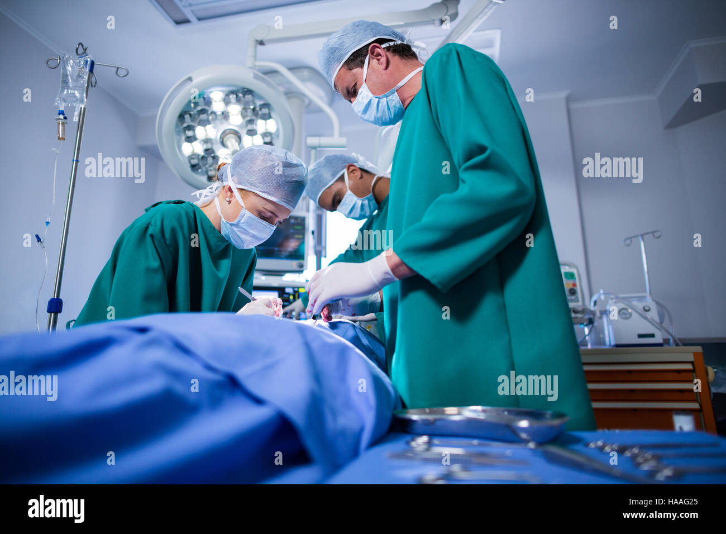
Say which is more distant from the camera: the round operating lamp or the metal instrument tray.
Answer: the round operating lamp
Okay, how far behind the surface at (464, 315) does the iv stand at (72, 186) sit? Round it.
Answer: 4 ft
The white latex glove at (348, 281) — depth? Round it.
Answer: 4 ft
Between the green scrub sleeve at (477, 166) and the iv stand at (72, 186), how far is it? Round it.
Answer: 7 ft
